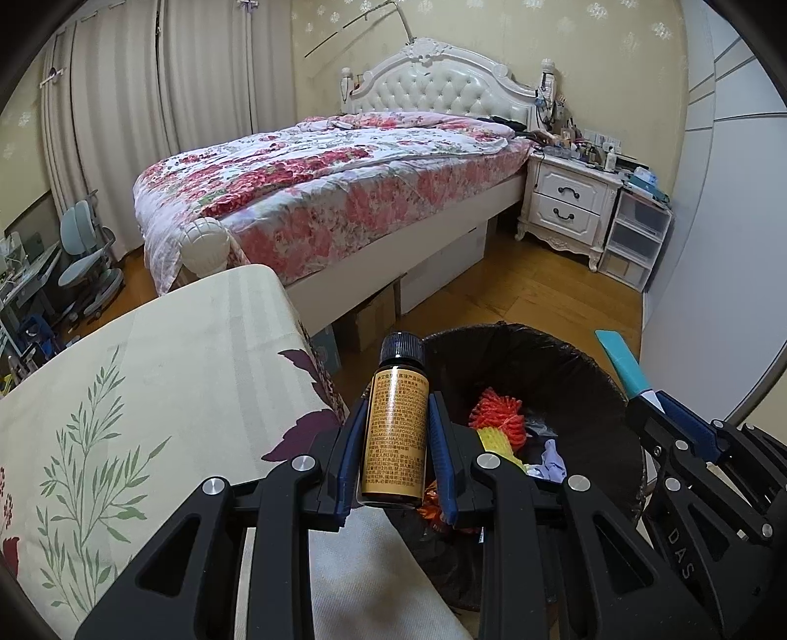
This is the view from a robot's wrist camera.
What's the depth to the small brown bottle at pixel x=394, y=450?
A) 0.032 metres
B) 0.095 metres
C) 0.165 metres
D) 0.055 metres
B) 0.095 metres
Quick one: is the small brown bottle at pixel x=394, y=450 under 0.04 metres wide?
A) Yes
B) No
A) Yes
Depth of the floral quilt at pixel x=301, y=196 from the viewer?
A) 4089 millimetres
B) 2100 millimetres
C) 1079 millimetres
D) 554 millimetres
D) 554 millimetres
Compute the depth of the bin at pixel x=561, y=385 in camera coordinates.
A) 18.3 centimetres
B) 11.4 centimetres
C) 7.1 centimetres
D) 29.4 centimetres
D) 29.4 centimetres
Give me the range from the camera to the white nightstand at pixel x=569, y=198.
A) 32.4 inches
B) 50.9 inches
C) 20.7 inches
B) 50.9 inches
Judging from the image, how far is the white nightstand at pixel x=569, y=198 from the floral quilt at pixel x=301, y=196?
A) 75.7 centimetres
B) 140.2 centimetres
B) 140.2 centimetres
